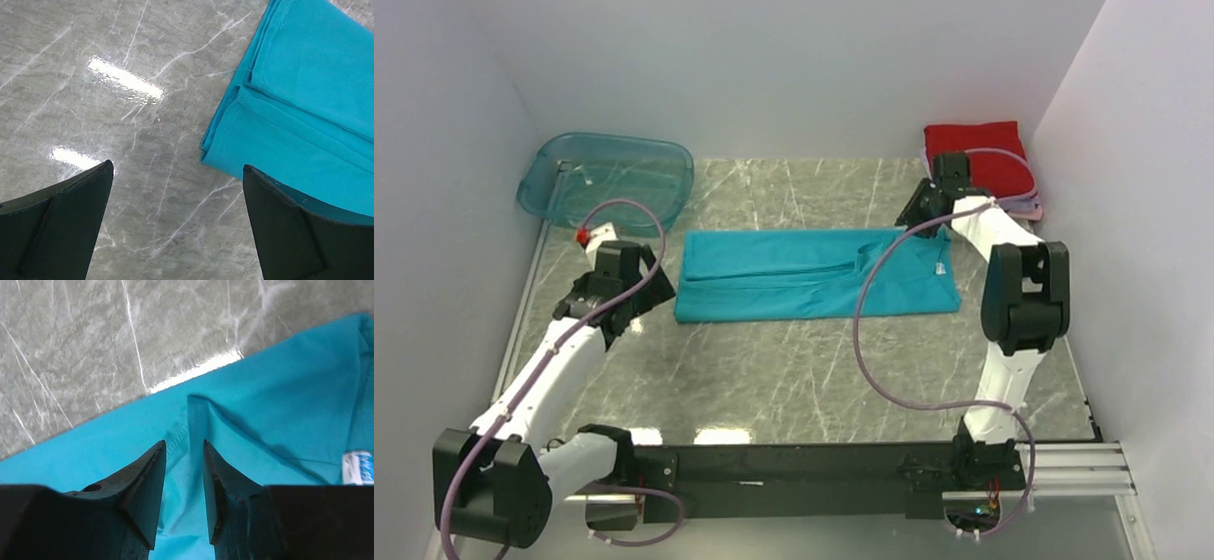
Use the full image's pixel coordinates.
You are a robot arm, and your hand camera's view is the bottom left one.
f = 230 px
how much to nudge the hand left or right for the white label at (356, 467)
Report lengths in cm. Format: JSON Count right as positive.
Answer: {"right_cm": 12.6}
